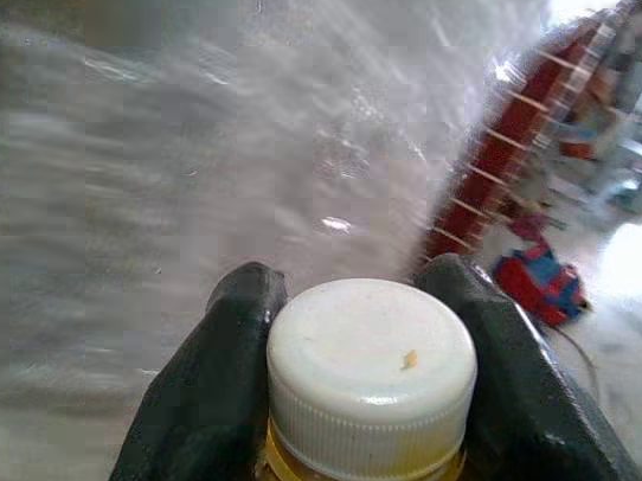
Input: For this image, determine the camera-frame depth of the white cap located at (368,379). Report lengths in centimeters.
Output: 5.9
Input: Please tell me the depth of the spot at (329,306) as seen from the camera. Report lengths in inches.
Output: 2.8
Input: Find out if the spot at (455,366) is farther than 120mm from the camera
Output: nope
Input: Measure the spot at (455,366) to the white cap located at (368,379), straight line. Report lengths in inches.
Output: 0.4
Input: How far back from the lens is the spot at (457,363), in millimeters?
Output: 61
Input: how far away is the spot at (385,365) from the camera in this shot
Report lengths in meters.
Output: 0.061
